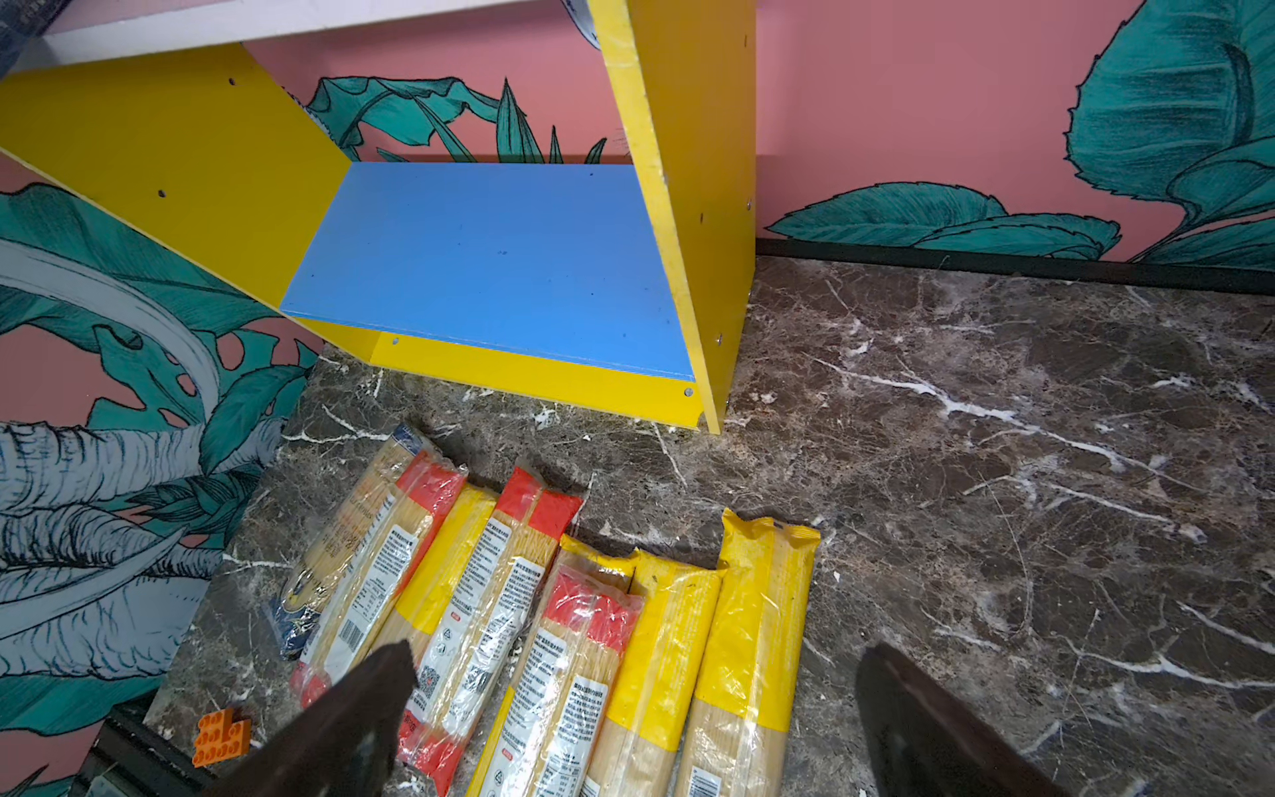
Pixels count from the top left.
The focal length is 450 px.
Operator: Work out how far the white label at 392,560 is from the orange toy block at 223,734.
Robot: 27.7 cm.
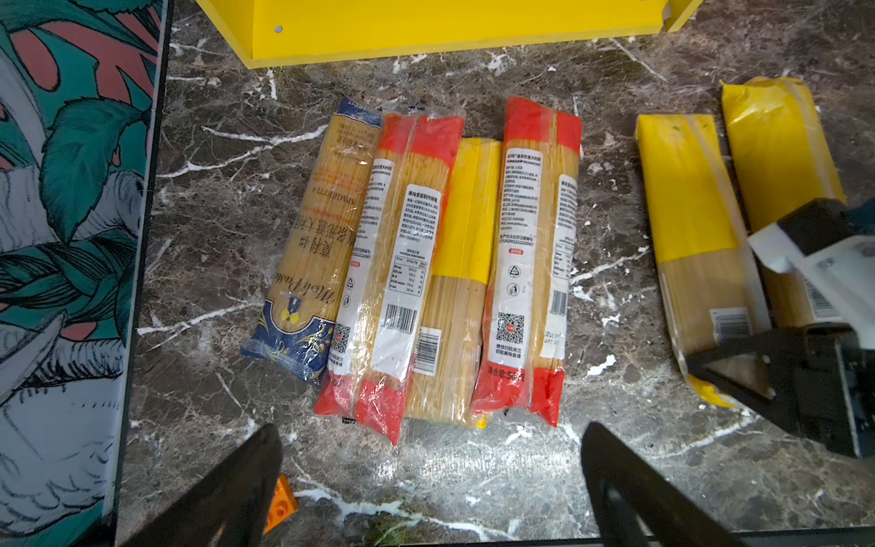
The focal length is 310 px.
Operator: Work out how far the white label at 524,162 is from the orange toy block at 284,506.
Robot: 37.0 cm.
